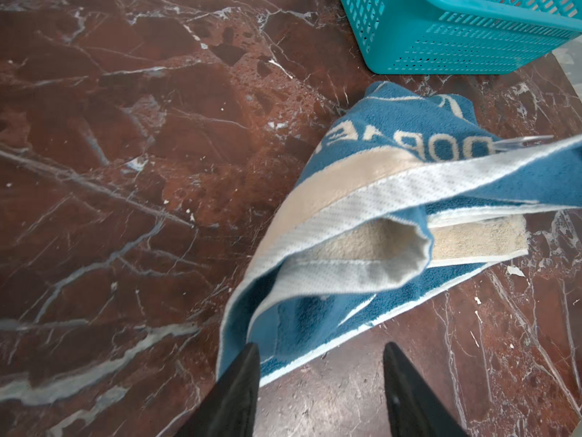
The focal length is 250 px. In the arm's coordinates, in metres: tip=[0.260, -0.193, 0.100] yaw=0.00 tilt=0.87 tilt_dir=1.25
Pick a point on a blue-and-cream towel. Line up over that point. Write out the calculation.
Blue-and-cream towel: at (406, 185)
Spot straight below the gripper: (274, 337)
Offset right in the picture: about 0.043 m
Offset up in the picture: about 0.070 m
Picture right, in the arm's axes = (cos(yaw), sin(yaw)) = (cos(0.00), sin(0.00)) = (1.000, 0.000)
Picture up, in the arm's axes = (-sin(yaw), cos(yaw)) = (0.000, 1.000)
Move = offset right * picture right + offset up * picture up = 0.043 * (1.000, 0.000) + 0.070 * (0.000, 1.000) = (0.043, 0.070) m
Goal = tip + move = (0.260, -0.193) + (0.043, 0.070) = (0.303, -0.123) m
Distance to move = sqrt(0.043^2 + 0.070^2) = 0.082 m
Lined up already (within 0.02 m)? 0.082 >= 0.02, so no
